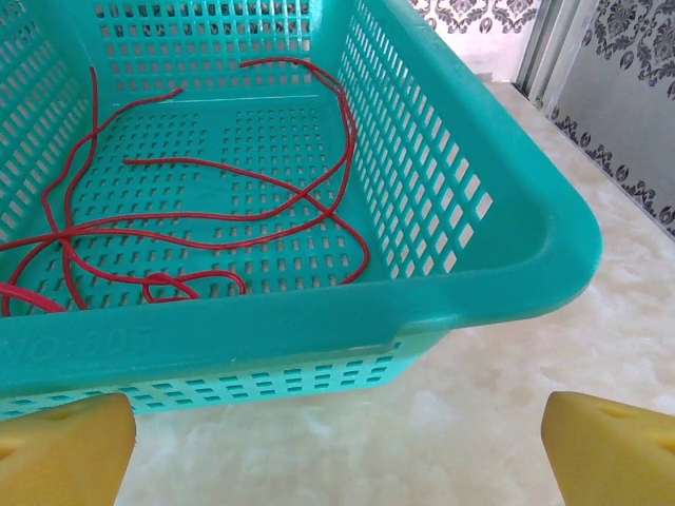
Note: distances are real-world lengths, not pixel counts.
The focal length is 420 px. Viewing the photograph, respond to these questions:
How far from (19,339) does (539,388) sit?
0.193m

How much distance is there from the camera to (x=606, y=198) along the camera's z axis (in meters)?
0.290

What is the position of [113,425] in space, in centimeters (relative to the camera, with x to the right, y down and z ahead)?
(-4.6, 3.5, 8.5)

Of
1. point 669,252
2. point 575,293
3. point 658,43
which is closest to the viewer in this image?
point 575,293

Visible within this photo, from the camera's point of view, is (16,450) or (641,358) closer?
(16,450)

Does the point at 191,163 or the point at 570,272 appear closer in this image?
the point at 570,272

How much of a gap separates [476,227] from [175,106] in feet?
1.002

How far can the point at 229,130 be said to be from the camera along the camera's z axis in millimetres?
331

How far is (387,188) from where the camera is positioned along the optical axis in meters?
0.225

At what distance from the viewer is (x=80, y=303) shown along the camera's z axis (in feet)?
0.672

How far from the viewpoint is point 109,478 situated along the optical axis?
84 millimetres

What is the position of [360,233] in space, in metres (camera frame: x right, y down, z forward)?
(0.013, -0.014, 0.246)

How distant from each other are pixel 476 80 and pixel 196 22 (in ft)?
0.862

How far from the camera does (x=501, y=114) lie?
5.69 inches

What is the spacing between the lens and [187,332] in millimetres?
80

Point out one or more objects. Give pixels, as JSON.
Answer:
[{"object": "red cable", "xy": [211, 215]}]

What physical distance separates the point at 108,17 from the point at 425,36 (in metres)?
0.260

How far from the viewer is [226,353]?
0.258 feet
